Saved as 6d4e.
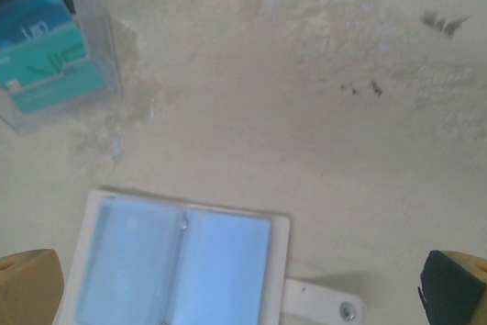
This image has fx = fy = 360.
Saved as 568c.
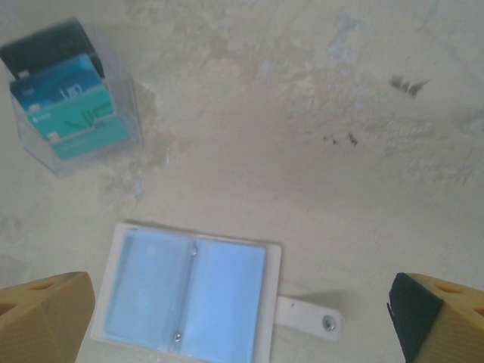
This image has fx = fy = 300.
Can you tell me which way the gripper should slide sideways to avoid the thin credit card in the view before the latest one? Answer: Right.
